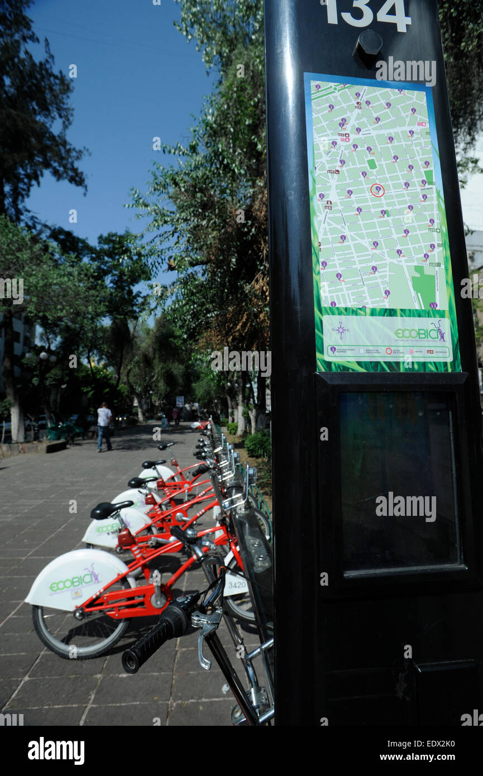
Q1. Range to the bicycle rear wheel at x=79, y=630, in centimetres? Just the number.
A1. 284.8

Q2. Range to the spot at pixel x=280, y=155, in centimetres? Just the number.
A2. 132.1

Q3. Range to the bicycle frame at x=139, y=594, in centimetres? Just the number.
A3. 270.9

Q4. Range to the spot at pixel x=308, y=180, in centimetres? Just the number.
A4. 130.4

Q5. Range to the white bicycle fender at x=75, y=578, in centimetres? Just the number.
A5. 267.0

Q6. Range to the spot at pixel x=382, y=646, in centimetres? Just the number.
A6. 122.2

